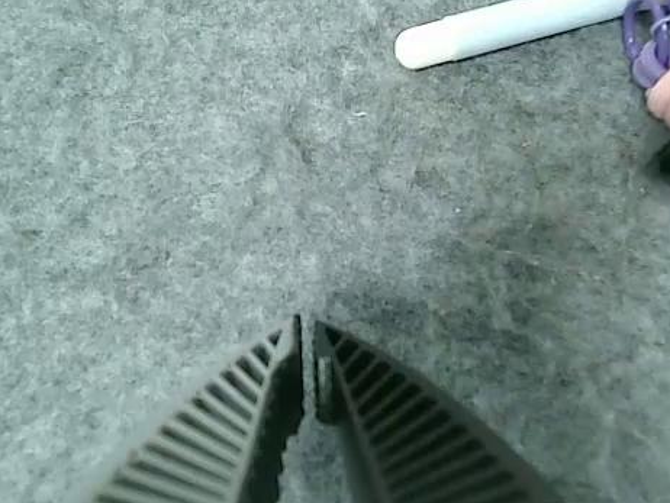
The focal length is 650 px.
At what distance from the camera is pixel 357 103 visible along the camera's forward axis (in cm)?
18.0

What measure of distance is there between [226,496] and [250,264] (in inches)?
3.49

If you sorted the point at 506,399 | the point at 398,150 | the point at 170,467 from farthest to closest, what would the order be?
the point at 398,150 → the point at 506,399 → the point at 170,467

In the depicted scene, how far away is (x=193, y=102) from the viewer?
181mm

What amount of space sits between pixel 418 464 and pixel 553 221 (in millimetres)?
97

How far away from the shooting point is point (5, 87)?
0.601ft

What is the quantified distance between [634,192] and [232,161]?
107 mm

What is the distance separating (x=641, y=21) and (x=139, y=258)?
0.15 meters

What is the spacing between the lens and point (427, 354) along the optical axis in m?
0.16

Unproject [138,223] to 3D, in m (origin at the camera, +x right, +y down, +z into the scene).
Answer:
(-0.051, -0.007, 0.170)

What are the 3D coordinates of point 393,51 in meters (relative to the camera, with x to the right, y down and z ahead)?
(0.017, -0.057, 0.185)

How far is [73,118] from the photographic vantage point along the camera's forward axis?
180 millimetres

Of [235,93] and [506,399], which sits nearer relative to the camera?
[506,399]

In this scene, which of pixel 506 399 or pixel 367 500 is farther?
pixel 506 399

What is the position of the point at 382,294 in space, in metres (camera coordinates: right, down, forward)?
(0.012, 0.011, 0.163)

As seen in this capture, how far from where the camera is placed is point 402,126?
0.18 metres

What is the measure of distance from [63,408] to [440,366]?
89 mm

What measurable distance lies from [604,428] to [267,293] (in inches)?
3.38

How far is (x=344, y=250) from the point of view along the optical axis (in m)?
0.17

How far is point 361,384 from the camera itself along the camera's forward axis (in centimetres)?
11.3

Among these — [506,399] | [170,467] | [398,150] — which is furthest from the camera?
[398,150]

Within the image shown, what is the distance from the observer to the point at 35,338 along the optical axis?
16.1 cm

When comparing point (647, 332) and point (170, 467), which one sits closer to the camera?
point (170, 467)
